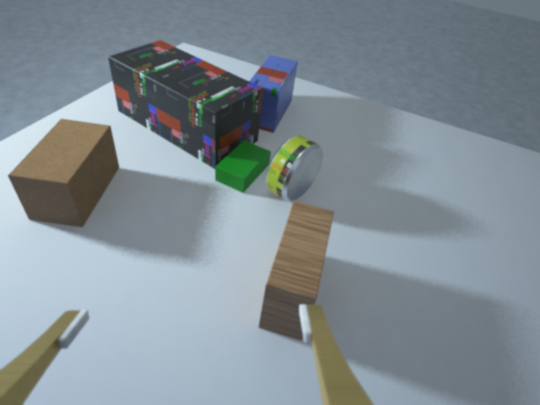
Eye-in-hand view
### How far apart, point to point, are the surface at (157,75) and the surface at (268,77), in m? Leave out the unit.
0.17

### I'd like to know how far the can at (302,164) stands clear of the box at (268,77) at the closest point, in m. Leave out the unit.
0.11

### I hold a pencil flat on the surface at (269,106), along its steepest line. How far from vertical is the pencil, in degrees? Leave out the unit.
0

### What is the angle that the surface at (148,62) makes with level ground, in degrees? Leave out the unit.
0

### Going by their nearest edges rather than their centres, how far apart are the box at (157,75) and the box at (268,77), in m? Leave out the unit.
0.02

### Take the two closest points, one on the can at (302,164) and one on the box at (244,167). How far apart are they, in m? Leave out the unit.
0.03

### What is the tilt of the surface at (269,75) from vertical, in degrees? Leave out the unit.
90

